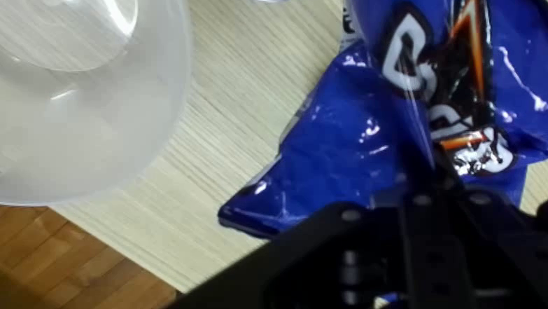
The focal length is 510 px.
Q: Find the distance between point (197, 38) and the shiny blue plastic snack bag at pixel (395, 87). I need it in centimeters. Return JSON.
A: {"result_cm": 23.6}
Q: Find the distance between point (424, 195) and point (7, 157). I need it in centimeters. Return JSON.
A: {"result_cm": 29.2}
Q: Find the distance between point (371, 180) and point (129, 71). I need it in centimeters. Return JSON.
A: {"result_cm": 25.1}
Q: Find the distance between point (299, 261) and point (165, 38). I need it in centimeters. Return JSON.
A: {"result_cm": 26.5}
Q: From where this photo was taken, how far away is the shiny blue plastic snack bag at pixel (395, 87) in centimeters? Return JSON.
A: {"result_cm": 14.1}
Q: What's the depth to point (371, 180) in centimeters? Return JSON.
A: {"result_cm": 15.5}
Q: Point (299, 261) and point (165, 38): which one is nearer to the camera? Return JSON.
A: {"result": "point (299, 261)"}
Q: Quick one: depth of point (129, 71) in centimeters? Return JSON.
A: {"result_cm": 36.0}
